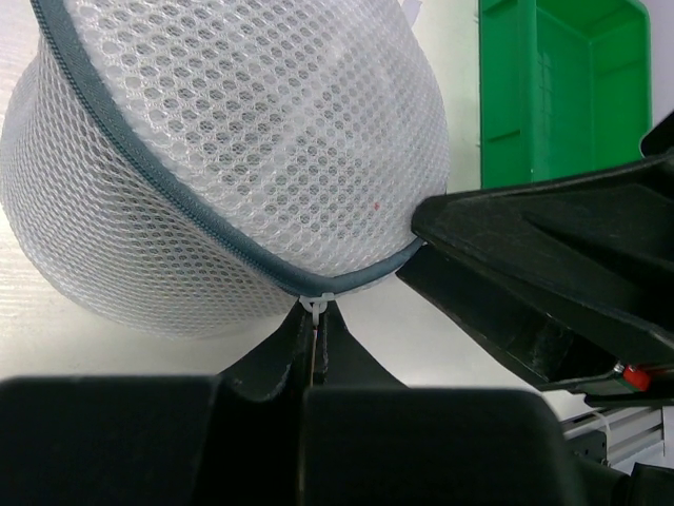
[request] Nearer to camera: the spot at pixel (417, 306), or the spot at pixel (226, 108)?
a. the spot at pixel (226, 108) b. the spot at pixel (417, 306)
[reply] a
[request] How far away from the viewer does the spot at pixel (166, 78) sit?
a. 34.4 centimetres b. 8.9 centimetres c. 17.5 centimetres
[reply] b
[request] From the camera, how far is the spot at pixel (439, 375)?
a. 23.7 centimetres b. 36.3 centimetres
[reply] b
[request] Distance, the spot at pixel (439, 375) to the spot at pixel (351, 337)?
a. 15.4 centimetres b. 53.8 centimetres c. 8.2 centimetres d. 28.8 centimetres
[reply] d
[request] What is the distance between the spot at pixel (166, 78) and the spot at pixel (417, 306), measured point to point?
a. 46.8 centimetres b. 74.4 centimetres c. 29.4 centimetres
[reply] c
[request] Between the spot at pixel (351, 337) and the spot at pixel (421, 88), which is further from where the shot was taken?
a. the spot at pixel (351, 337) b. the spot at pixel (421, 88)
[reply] b
